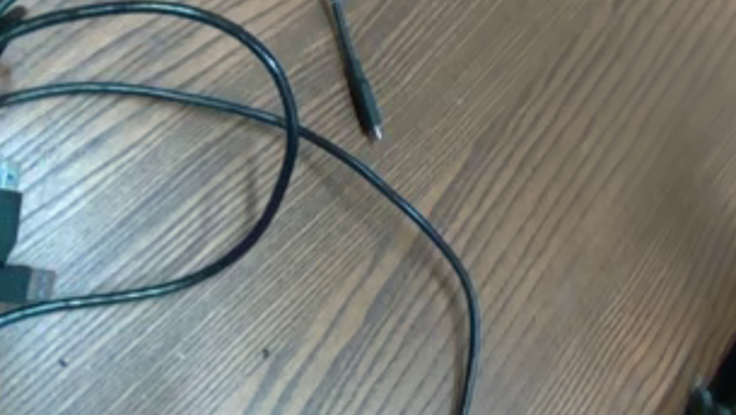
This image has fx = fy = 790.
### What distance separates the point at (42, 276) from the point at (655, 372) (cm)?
33.6 cm

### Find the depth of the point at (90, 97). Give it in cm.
33.0 cm

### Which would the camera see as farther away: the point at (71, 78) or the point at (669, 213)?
the point at (669, 213)

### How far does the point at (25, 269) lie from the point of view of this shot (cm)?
30.4 cm

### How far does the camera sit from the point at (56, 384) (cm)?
31.1 cm

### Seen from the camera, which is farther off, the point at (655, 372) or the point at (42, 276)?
the point at (655, 372)

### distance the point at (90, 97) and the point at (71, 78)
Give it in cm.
1.1 cm

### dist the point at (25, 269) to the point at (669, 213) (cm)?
36.4 cm

